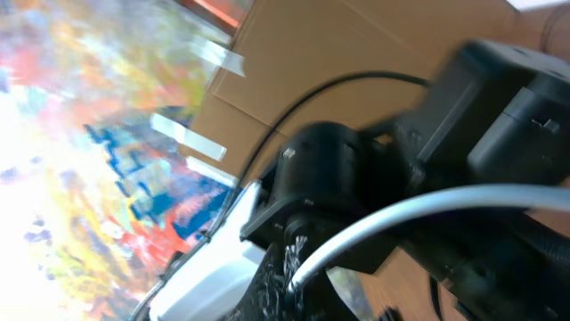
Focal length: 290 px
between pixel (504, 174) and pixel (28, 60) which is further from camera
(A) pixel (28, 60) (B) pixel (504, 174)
A
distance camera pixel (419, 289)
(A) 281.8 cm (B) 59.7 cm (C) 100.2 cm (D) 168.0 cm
B
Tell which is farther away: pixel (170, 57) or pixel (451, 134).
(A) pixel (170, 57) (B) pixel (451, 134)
A
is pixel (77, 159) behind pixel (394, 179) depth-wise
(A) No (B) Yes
B
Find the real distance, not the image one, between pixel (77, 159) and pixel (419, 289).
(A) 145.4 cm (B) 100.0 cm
B
